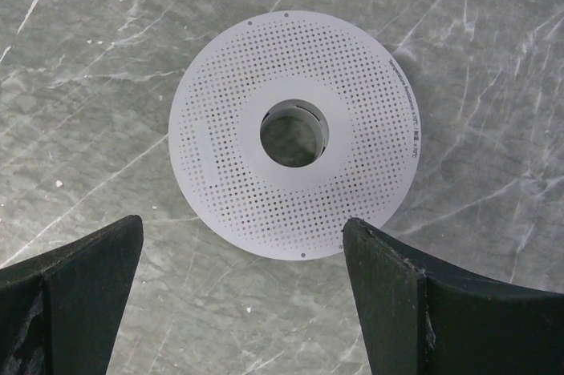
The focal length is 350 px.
Does the direction the gripper faces take it within 0.7in of the white perforated plastic spool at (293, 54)? Answer in JSON.
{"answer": false}
At what distance from the camera does the white perforated plastic spool appear? Use inches. Answer in JSON.
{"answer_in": 10.9}
